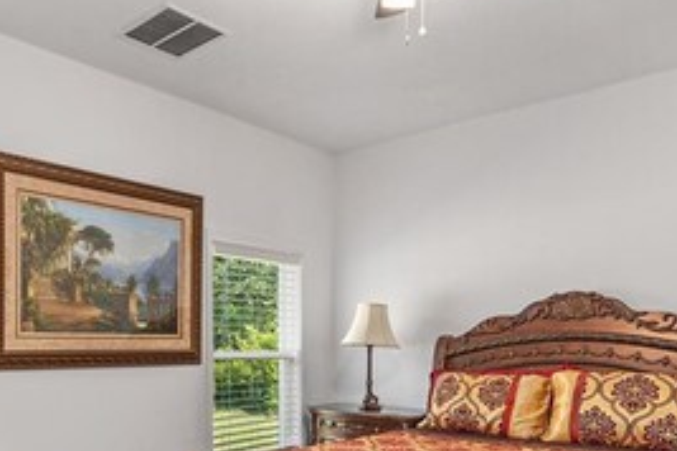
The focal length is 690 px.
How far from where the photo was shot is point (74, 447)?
10.9 ft

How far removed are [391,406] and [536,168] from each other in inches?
72.5

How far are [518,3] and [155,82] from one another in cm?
193

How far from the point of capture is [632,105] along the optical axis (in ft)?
14.0

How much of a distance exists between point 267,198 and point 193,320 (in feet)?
3.58

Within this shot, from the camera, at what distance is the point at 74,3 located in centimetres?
310

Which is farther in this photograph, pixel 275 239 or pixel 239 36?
pixel 275 239

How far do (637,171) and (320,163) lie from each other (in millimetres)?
2137

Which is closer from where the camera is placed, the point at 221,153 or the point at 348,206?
the point at 221,153

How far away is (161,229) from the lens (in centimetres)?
396

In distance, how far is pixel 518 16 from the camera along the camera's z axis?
135 inches

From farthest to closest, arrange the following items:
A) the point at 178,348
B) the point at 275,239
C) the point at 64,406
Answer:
the point at 275,239 > the point at 178,348 > the point at 64,406

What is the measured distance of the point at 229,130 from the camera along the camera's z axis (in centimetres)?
453

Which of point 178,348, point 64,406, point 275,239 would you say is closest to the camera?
point 64,406

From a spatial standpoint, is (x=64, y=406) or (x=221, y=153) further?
(x=221, y=153)

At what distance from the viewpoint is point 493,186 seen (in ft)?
15.4

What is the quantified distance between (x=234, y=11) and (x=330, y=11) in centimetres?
43

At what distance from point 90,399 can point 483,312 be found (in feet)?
8.33

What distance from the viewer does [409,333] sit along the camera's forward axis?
193 inches

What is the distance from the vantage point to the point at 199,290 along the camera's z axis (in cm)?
415

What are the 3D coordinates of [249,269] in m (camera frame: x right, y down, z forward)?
(-0.63, 0.32, 4.69)

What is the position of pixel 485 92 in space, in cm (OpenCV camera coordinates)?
(82, -73, 435)

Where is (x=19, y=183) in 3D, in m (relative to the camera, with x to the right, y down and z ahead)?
(-1.58, -0.20, 3.28)
